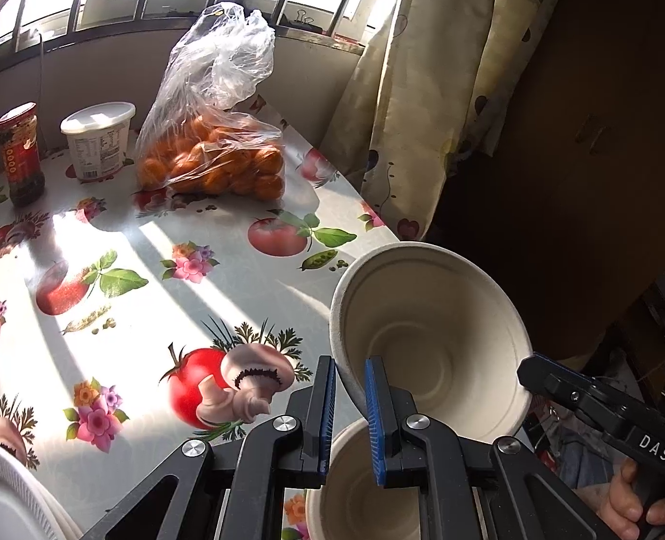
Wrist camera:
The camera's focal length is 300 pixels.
### From the camera, how far is the tabletop @ <156, 313>?
8.7in

### So which is further, the raised bowl @ <429, 340> or the spot at pixel <339, 189>?
The spot at pixel <339, 189>

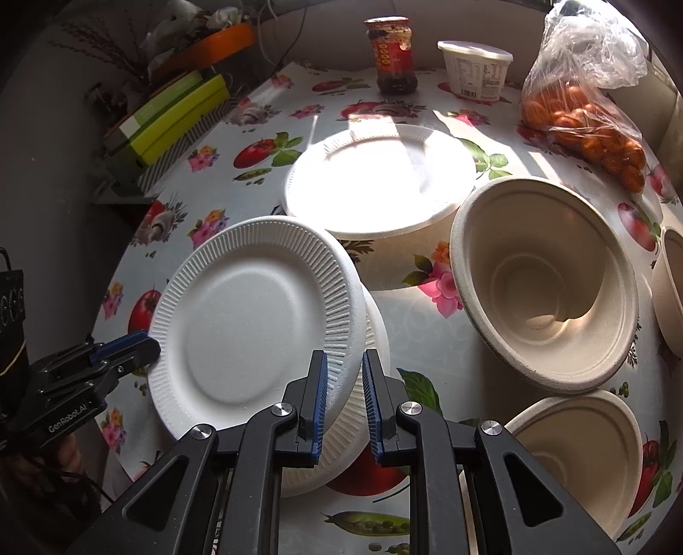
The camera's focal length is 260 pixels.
### From the camera, how far is the tan bowl @ <544, 282>?
5.6in

### So which is further, the spot at pixel <520, 243> or the spot at pixel <464, 133>?
The spot at pixel <464, 133>

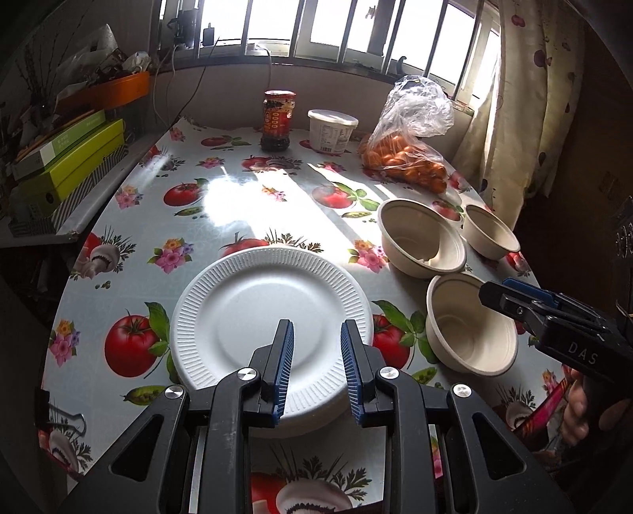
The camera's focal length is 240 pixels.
### From the camera, how far is the white ribbed foam plate @ <273, 312>?
8.6in

### So which is further, the spot at pixel <290, 330> or the spot at pixel <467, 174>?
The spot at pixel <467, 174>

